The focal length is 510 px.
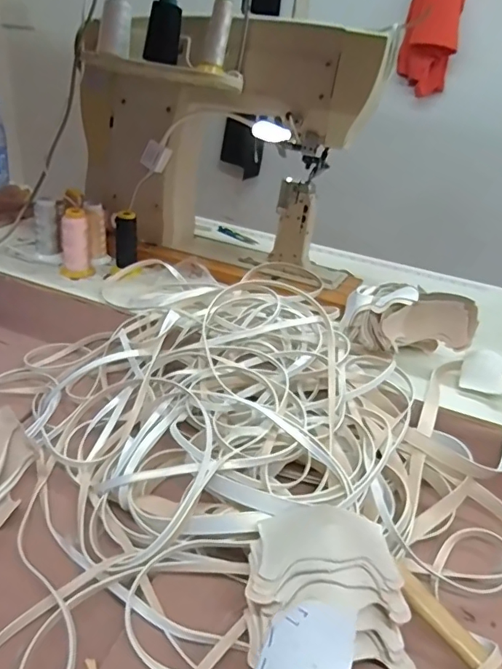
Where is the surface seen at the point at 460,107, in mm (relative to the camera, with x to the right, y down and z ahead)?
(768, -832, 1854)

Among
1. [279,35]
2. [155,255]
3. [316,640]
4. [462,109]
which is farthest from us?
[462,109]

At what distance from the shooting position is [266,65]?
33.57 inches

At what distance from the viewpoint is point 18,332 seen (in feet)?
2.946

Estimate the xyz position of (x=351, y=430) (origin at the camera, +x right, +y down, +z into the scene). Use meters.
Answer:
(0.133, 0.127, 0.672)

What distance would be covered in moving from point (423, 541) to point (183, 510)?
30.1 centimetres

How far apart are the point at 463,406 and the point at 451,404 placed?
0.67 inches

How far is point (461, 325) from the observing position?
74.3 centimetres

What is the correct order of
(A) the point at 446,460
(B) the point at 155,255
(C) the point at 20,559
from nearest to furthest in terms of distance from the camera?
1. (C) the point at 20,559
2. (A) the point at 446,460
3. (B) the point at 155,255

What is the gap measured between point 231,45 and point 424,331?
0.569 metres

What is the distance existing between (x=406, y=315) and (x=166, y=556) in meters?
0.483

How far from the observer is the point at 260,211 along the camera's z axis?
91.26 inches

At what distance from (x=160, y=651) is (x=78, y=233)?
67.8cm

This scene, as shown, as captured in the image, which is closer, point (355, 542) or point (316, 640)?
point (316, 640)

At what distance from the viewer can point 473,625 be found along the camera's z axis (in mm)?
528

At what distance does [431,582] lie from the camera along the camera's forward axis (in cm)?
56.0

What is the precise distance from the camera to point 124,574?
499 mm

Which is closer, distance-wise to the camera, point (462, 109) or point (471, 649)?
point (471, 649)

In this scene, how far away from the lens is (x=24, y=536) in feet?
1.814

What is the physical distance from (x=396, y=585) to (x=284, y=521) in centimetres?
11.5

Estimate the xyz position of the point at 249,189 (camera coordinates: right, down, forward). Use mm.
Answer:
(-8, -650, 2269)

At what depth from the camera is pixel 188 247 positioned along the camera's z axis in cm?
109.9
